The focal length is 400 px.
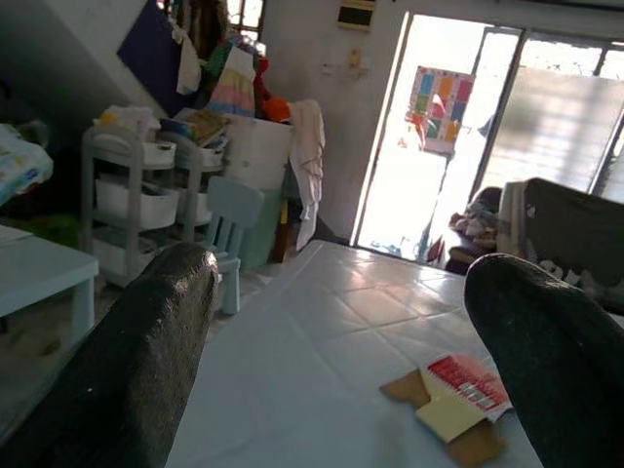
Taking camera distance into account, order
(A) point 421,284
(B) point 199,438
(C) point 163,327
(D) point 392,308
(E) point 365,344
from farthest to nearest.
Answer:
1. (A) point 421,284
2. (D) point 392,308
3. (E) point 365,344
4. (B) point 199,438
5. (C) point 163,327

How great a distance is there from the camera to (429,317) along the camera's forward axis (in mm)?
606

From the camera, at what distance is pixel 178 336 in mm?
74

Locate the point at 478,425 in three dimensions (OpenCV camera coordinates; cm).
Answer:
(14.8, 17.6, 35.8)

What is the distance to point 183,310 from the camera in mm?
76

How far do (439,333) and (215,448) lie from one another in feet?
1.189

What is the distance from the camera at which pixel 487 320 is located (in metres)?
0.090

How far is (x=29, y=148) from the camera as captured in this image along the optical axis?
137.7 centimetres

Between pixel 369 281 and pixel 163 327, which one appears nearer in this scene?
pixel 163 327

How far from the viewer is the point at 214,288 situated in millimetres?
94

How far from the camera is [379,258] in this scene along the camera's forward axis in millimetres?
867

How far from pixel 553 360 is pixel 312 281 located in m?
0.590

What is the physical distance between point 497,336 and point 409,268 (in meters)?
0.765

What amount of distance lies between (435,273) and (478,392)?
0.463 meters

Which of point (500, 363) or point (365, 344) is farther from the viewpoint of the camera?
point (365, 344)

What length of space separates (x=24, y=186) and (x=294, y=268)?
120.6cm

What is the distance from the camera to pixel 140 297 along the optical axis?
7.0 centimetres

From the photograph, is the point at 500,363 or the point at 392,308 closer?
the point at 500,363

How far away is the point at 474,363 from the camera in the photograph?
1.498ft

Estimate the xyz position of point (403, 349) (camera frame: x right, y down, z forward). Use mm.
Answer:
(108, 145, 489)

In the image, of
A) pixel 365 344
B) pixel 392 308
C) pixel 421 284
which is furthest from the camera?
pixel 421 284

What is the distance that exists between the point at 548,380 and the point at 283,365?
36.1 cm

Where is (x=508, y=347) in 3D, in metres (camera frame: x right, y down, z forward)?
(0.041, 0.024, 0.083)
